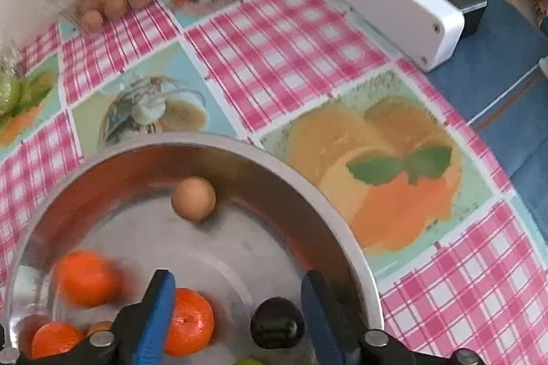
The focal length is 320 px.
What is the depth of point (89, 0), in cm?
25.5
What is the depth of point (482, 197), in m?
0.159
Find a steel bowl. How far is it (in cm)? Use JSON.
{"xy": [321, 202], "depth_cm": 15.1}
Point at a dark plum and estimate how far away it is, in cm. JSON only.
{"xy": [278, 322], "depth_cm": 15.0}
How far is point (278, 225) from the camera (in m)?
0.179
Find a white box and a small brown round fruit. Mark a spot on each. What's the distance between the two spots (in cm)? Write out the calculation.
White box: pixel (394, 4), depth ≈ 18.3 cm
Small brown round fruit: pixel (193, 199), depth ≈ 18.3 cm
Difference in the image plane ≈ 20.0 cm
Depth difference = 18.3 − 18.3 = 0.0 cm
Total distance = √(difference in the image plane² + depth difference²) = √(20.0² + 0.0²) = 20.0 cm
